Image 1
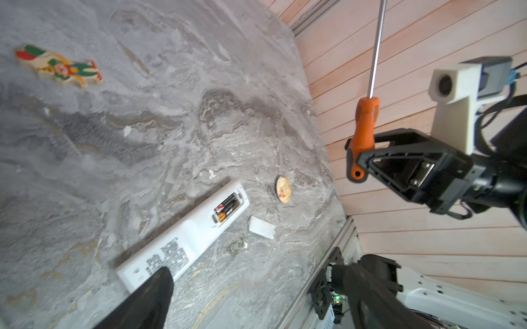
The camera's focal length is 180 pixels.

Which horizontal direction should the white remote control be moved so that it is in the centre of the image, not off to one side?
right
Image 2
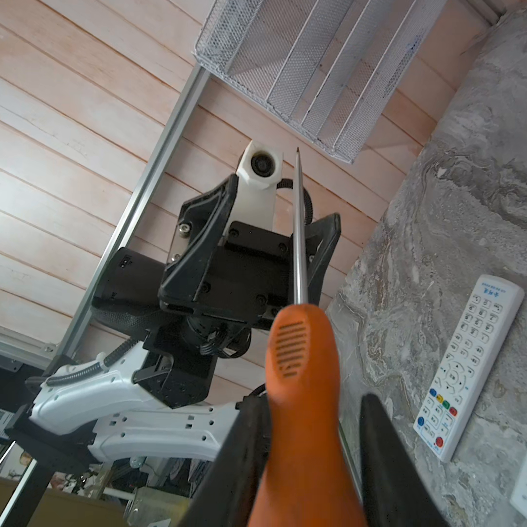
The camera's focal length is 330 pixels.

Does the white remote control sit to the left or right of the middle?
right
